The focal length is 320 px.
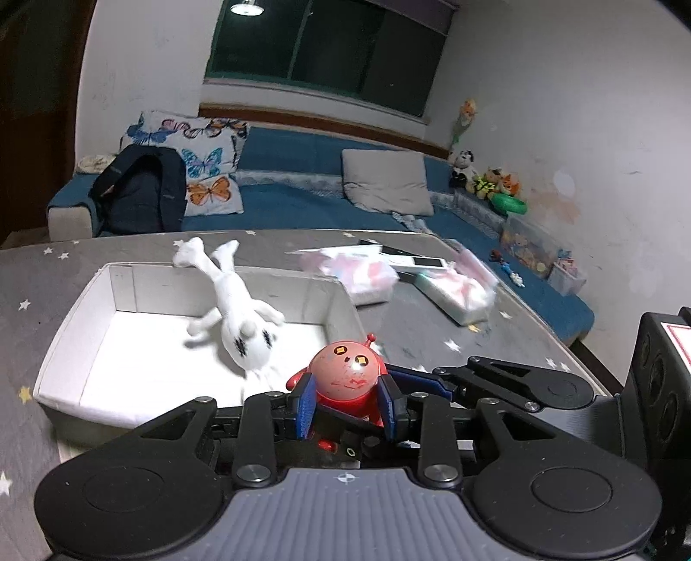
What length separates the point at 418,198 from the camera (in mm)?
2019

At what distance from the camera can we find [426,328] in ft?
1.516

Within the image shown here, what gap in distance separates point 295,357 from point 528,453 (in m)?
0.307

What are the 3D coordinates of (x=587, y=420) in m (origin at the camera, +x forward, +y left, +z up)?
(0.120, -0.120, -0.059)

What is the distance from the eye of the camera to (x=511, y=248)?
1805 mm

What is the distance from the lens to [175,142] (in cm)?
123.4

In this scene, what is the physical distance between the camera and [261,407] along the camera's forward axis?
0.092m

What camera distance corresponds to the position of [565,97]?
4.885 feet

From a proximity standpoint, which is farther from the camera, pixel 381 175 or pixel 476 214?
pixel 476 214

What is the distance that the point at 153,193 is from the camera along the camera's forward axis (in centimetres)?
102.8

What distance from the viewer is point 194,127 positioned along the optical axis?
4.283ft

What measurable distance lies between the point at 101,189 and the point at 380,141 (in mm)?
2010

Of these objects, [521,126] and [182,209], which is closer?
[182,209]

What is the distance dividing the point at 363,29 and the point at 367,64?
353 mm

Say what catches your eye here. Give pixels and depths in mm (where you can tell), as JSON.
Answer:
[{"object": "grey star-patterned table", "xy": [432, 332], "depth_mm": 459}, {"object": "white remote", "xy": [419, 261], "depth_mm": 555}, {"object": "blue sofa", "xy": [302, 203], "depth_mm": 1700}, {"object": "white open box", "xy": [65, 332]}, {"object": "dark backpack", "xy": [134, 194], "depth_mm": 984}, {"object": "white plush rabbit", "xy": [236, 311], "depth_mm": 304}]

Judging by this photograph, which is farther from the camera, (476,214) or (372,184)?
(476,214)

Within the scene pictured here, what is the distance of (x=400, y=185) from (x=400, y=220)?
0.287 meters

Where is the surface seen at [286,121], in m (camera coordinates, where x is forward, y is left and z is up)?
(1.952, 0.427, 1.272)
